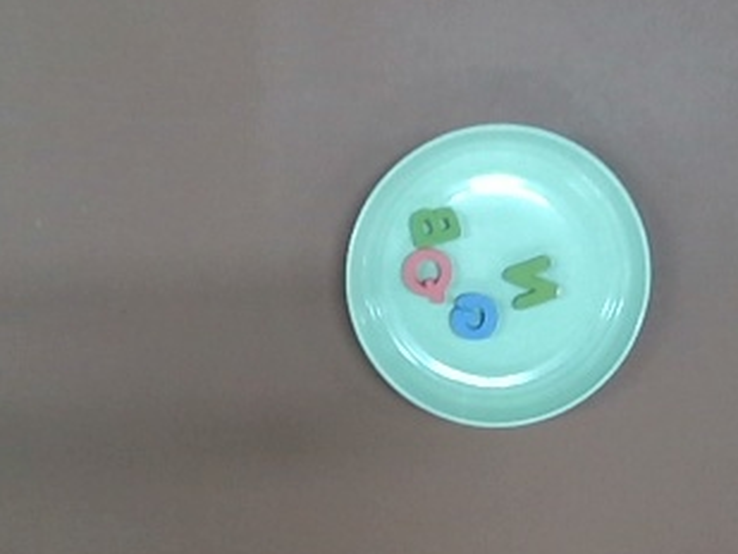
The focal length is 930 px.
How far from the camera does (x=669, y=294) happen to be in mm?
616

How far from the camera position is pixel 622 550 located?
639 millimetres

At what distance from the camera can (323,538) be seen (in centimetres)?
65.2

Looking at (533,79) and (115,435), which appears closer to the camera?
(533,79)

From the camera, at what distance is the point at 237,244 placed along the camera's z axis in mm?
631

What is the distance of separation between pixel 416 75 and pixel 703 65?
186mm

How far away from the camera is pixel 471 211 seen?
2.016 feet

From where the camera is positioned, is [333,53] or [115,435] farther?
[115,435]

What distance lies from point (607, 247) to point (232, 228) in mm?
250

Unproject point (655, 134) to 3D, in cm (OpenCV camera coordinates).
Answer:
(18.9, -9.3, 60.4)

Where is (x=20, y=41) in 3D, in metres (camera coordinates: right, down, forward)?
(-0.226, -0.152, 0.622)

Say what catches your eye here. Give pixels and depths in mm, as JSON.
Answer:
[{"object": "mint plate", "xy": [500, 385], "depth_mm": 623}]

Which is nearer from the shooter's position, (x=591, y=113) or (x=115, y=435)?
(x=591, y=113)

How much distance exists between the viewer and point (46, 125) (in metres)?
0.628

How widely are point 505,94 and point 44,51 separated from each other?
302 mm

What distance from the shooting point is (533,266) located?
613 millimetres

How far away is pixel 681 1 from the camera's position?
59.2 cm

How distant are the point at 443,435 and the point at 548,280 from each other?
13.0 cm
